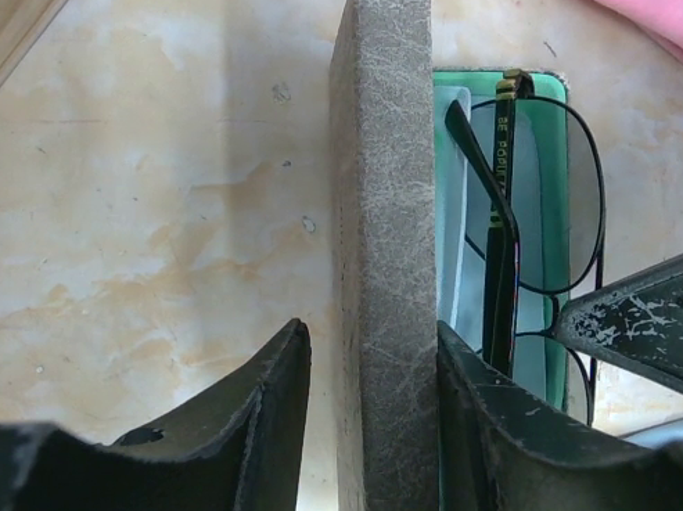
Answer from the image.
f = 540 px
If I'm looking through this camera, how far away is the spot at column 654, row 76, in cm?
21.3 cm.
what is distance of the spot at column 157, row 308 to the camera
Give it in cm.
18.8 cm.
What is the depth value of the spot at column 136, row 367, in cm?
18.7 cm.
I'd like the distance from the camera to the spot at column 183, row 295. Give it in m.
0.189 m.
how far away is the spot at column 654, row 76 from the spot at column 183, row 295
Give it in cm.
20.2 cm.
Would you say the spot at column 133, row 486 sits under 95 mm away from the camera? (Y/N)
Y.
